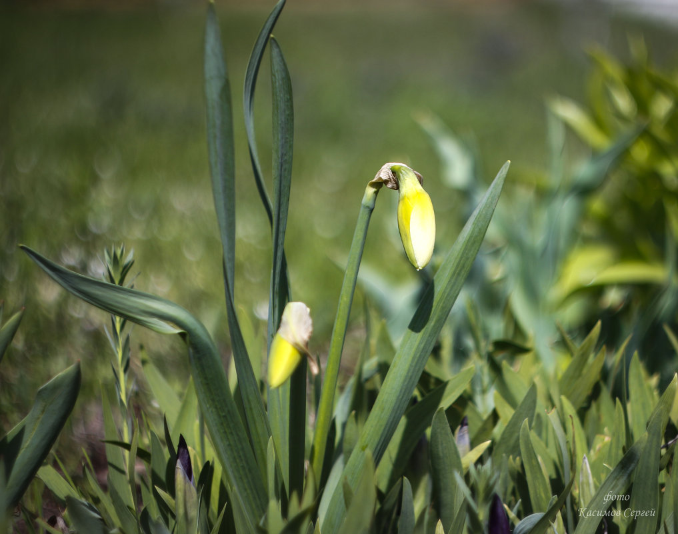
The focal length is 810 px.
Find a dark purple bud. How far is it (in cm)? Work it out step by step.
Location: (185, 459)
Edges: (179, 435), (194, 485)
Apparent size = sqrt((194 - 179)^2 + (485 - 435)^2) = 52 px
Actual size ≈ 2.6 cm
Distance = focal length * actual size / apparent size = 810 * 2.6 / 52 = 40.5 cm
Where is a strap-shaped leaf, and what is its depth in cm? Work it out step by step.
Location: (291, 389)
Edges: (274, 41), (291, 491)
Apparent size = sqrt((291 - 274)^2 + (491 - 41)^2) = 450 px
Actual size ≈ 22.1 cm
Distance = focal length * actual size / apparent size = 810 * 22.1 / 450 = 39.8 cm
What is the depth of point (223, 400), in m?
0.377
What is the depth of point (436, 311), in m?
0.388
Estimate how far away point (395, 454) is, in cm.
43.6
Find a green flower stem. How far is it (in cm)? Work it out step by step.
Location: (341, 328)
Edges: (319, 481), (369, 183)
Apparent size = sqrt((369 - 319)^2 + (481 - 183)^2) = 302 px
Actual size ≈ 14.5 cm
Distance = focal length * actual size / apparent size = 810 * 14.5 / 302 = 38.9 cm
